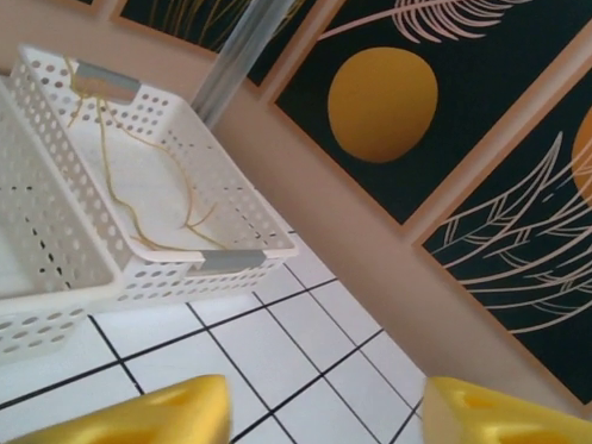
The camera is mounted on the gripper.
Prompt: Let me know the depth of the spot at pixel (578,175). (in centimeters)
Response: ~59.9 centimeters

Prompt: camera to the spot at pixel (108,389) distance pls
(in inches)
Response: ~13.6 inches

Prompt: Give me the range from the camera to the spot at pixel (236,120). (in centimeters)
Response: ~86.0 centimeters

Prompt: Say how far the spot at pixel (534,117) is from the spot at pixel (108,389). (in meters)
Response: ~0.596 meters

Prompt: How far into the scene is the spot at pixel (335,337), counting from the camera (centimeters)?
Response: ~58.2 centimeters

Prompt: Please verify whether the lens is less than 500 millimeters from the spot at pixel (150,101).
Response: nope

